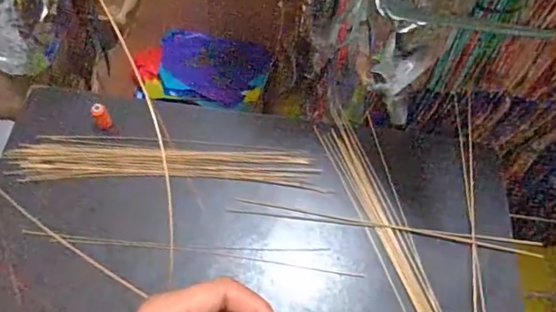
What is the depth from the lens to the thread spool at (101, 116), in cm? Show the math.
Opposite edges: (96, 103), (106, 130)
True size across the view ≈ 4.8 cm
Size in the image = sqrt((106 - 96)^2 + (130 - 103)^2) = 29 px
Focal length ≈ 460 px
Depth = focal length * true size / size in the image = 460 * 4.8 / 29 = 76.1 cm
